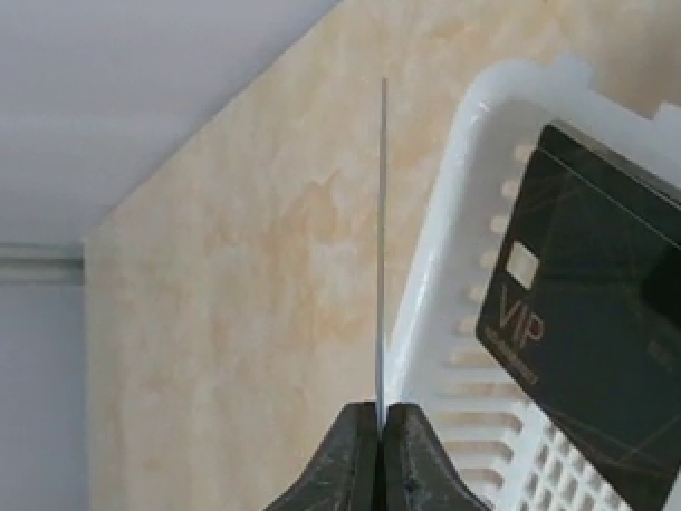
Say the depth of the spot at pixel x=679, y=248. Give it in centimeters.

18.9

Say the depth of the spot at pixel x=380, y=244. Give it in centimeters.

35.2

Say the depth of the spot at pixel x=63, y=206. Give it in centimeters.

71.0

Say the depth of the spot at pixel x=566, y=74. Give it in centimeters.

19.8

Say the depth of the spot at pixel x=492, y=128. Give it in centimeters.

22.7

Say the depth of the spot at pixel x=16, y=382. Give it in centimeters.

80.1

